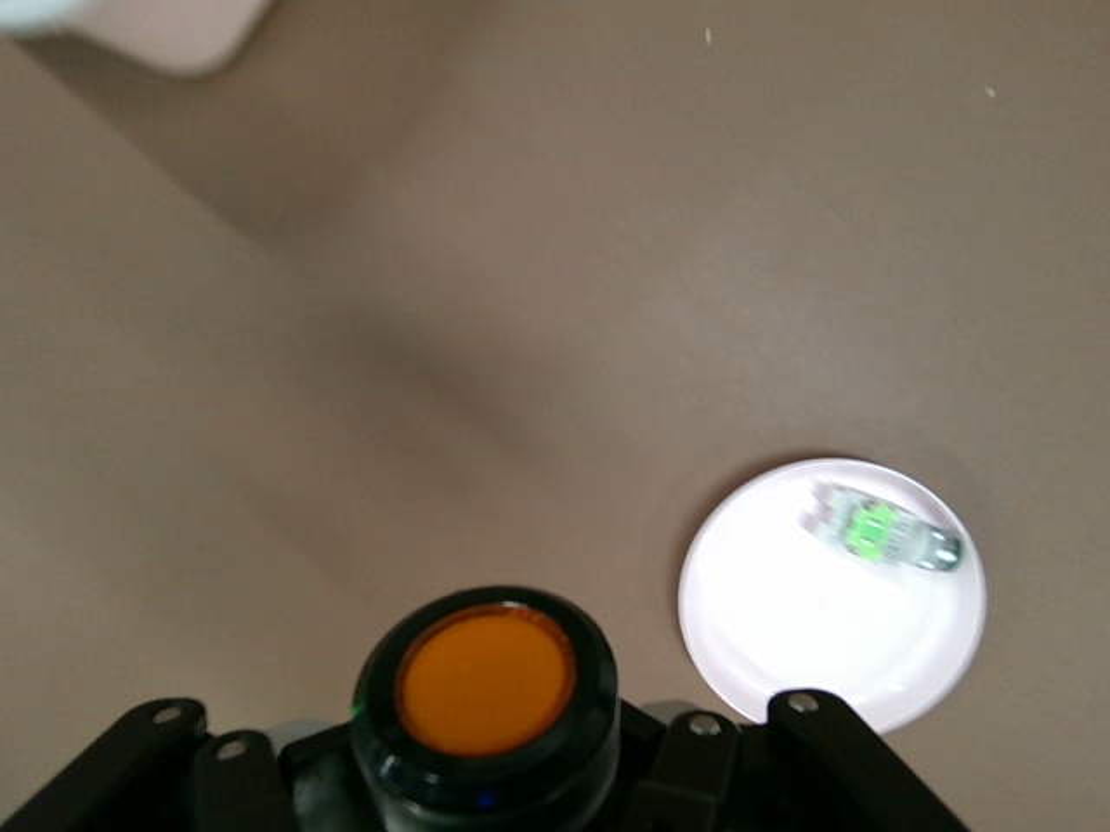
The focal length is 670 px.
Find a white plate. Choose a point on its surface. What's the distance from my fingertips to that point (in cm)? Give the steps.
Where the fingertips would meet: at (514, 663), depth ≈ 16.4 cm
White plate: at (781, 611), depth ≈ 43.5 cm
Forward = object depth - fingertip depth = 43.5 - 16.4 = 27.1 cm
Right of the fingertips ≈ 15.5 cm
Down from the fingertips ≈ 6.5 cm
Straight-line distance = √(forward² + right² + down²) = √(27.1² + 15.5² + 6.5²) = 31.9 cm
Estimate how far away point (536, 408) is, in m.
0.433
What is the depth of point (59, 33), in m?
0.425
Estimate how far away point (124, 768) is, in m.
0.094
